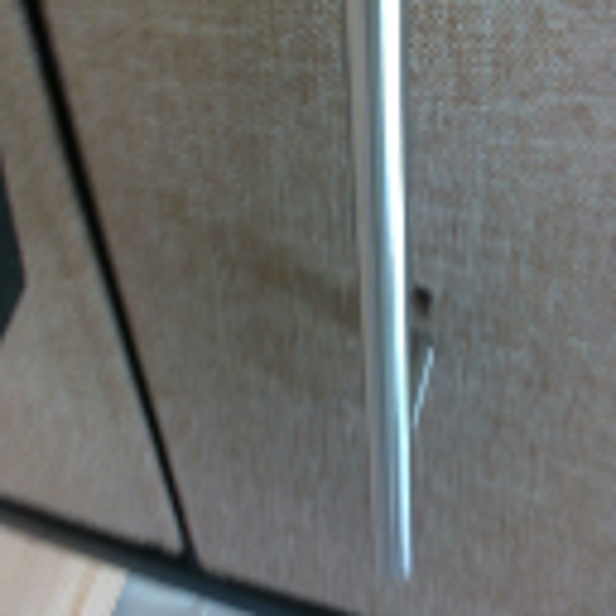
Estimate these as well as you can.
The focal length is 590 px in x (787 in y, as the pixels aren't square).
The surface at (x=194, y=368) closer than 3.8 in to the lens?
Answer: no
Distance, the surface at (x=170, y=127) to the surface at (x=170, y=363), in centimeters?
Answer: 7.4 cm
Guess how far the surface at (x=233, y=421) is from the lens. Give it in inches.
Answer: 8.9 in
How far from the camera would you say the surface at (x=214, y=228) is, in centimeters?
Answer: 18.5 cm
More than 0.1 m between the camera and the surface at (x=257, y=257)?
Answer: yes
